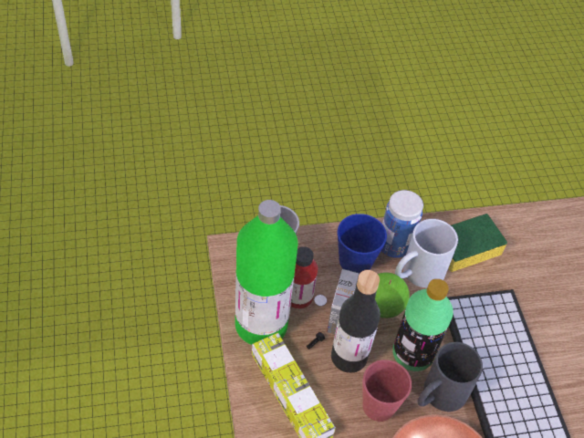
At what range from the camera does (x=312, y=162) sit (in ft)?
8.438

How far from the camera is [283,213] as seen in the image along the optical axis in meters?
1.405

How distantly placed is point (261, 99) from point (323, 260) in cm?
135.2

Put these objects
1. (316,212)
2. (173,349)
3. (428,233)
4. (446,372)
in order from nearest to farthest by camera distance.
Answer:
(446,372), (428,233), (173,349), (316,212)

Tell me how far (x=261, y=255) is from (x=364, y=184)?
4.616 feet

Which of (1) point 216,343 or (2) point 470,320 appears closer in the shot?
(2) point 470,320

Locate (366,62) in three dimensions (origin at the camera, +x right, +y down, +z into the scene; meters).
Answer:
(0.256, -0.539, 2.864)

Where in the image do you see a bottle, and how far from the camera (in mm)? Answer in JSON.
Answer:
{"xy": [265, 275], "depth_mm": 1182}

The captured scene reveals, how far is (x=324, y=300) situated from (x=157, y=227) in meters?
1.077

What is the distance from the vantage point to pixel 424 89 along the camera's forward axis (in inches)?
110.26

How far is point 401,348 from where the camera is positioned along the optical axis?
131.3 cm

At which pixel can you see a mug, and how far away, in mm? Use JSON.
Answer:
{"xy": [456, 369], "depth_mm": 1326}

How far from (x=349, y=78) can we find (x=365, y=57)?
129 mm

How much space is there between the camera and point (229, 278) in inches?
56.15

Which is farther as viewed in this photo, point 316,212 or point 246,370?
point 316,212

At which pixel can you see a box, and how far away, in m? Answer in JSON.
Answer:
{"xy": [292, 389], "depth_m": 1.270}

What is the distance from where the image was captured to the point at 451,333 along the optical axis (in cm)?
138.5

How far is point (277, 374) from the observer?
128.3 cm

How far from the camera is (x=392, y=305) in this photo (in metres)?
1.350

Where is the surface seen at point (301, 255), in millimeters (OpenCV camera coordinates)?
(15, 58, 1313)
